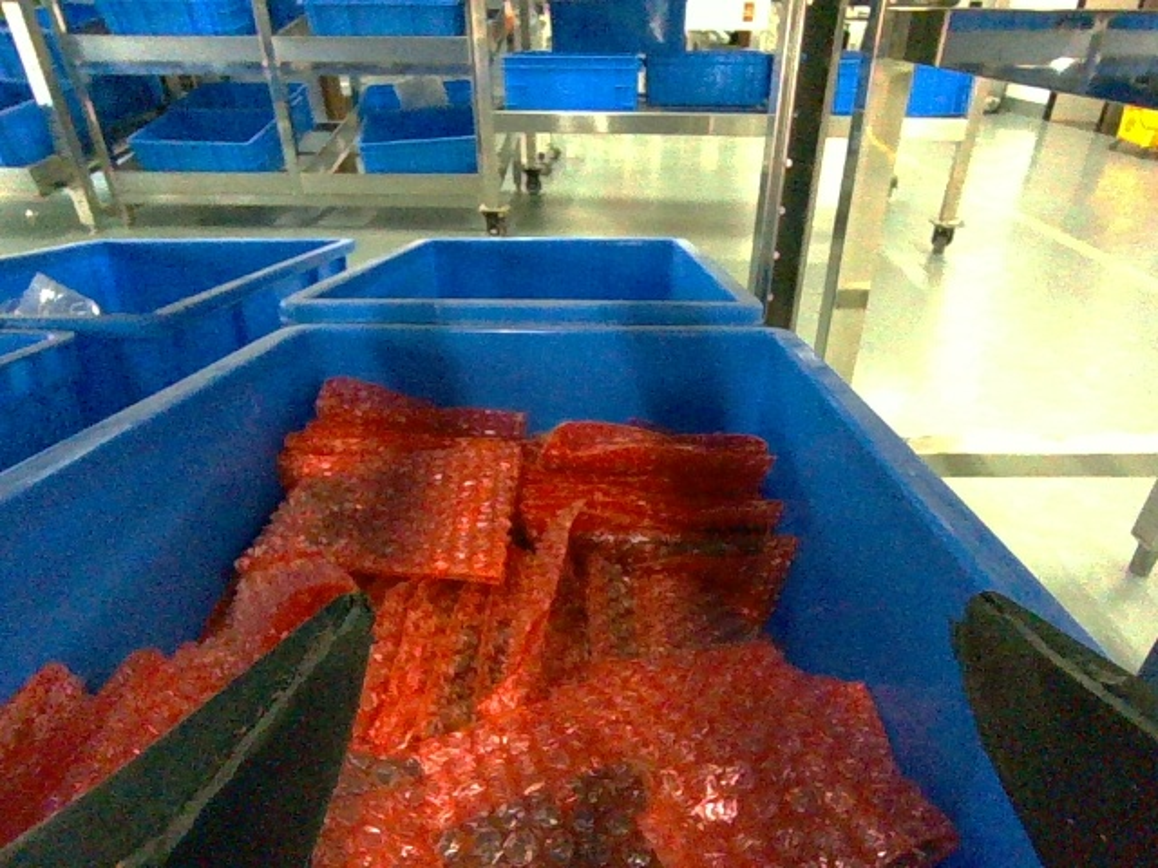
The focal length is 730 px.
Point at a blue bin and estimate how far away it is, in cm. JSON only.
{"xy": [605, 279], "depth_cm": 95.7}
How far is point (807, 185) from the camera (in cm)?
73.7
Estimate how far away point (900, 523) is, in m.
0.268
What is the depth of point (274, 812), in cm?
7.5
